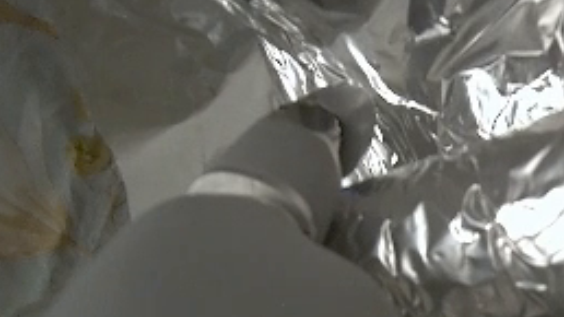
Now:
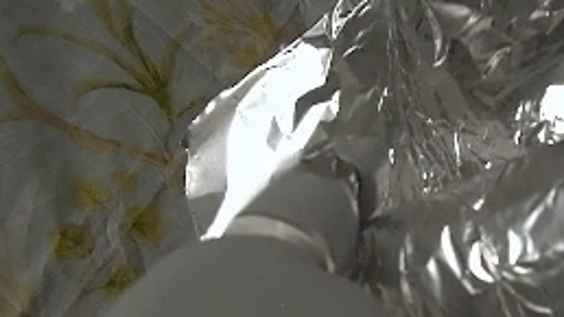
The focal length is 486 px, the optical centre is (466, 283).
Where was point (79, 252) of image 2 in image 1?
[99, 165]
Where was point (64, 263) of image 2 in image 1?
[88, 178]
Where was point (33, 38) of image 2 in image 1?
out of view
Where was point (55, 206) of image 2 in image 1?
[62, 118]
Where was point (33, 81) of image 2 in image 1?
out of view
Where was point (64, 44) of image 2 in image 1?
out of view
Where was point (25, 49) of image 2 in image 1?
out of view
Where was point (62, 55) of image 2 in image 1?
out of view
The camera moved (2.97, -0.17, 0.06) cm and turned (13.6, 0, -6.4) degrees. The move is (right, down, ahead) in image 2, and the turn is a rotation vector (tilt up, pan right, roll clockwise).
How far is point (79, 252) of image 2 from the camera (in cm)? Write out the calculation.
Match in image 1: (99, 165)
Lens distortion: small, but non-square pixels can throw off triangulation
Depth by eye ≈ 37.9 cm
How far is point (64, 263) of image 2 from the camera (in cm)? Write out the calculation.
Match in image 1: (88, 178)
Lens distortion: small, but non-square pixels can throw off triangulation
Depth by eye ≈ 37.0 cm
